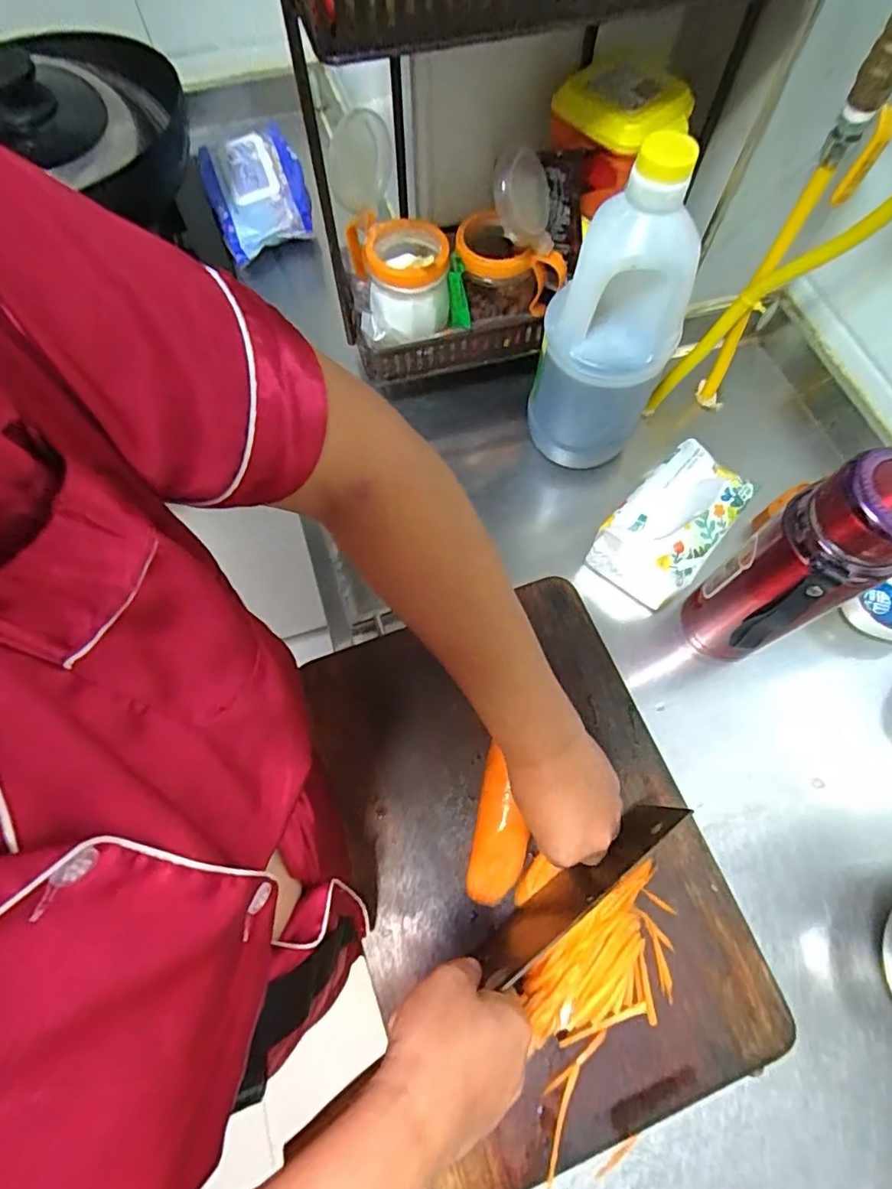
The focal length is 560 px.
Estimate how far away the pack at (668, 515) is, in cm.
53.9
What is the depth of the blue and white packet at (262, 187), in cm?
71.9
